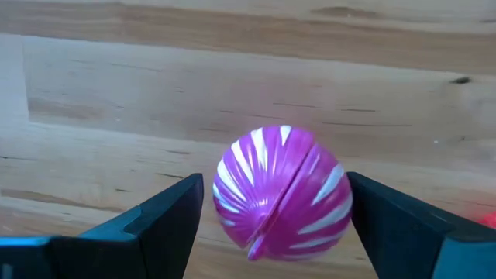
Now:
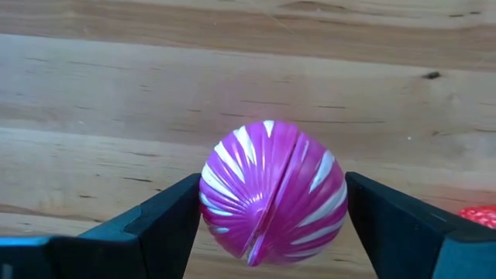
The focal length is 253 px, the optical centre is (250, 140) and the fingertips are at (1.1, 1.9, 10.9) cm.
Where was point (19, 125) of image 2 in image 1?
[63, 123]
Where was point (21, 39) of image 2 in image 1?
[66, 43]
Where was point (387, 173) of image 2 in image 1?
[411, 175]
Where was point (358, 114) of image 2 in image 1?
[383, 117]
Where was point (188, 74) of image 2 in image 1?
[221, 77]
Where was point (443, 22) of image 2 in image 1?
[474, 27]
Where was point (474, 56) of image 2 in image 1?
out of view
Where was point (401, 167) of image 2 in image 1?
[423, 169]
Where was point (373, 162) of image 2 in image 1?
[395, 164]
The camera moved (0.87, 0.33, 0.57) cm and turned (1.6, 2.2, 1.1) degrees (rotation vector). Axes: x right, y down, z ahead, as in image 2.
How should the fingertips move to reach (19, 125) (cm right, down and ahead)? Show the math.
Same point in image 1: (63, 123)
Lens distortion: small
With the camera's turn undone = (63, 123) rotated by (-1.6, -2.2, -1.1) degrees = (48, 133)
Parallax in x = 48 - 19 = 29 px
Pixels from centre = 48 - 250 = -202 px
Depth = (focal length * move right - pixels from centre * move ahead) / parallax = (253 * 0.87 - (-202) * 0.57) / 29 = (220.11 - (-115.14)) / 29 = 335.25 / 29 = 11.6 cm
Right of the camera = (x - centre x) * depth / focal length = (19 - 250) * 11.6 / 253 = -10.6 cm
Down from the camera = (y - centre y) * depth / focal length = (125 - 140) * 11.6 / 253 = -0.7 cm
Offset = (right, down, depth) - fingertips = (-10.6, -0.7, 11.6) - (1.1, 1.9, 10.9) = (-11.7, -2.6, 0.7) cm
Between the fingers? no
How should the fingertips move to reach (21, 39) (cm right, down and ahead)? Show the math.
Same point in image 1: (66, 43)
Lens distortion: small
With the camera's turn undone = (66, 43) rotated by (-1.6, -2.2, -1.1) degrees = (51, 52)
Parallax in x = 51 - 21 = 30 px
Pixels from centre = 51 - 250 = -199 px
Depth = (focal length * move right - pixels from centre * move ahead) / parallax = (253 * 0.87 - (-199) * 0.57) / 30 = (220.11 - (-113.43)) / 30 = 333.54 / 30 = 11.1 cm
Right of the camera: about -10.2 cm
Down from the camera: about -4.5 cm
Offset = (right, down, depth) - fingertips = (-10.2, -4.5, 11.1) - (1.1, 1.9, 10.9) = (-11.3, -6.4, 0.2) cm
Between the fingers? no
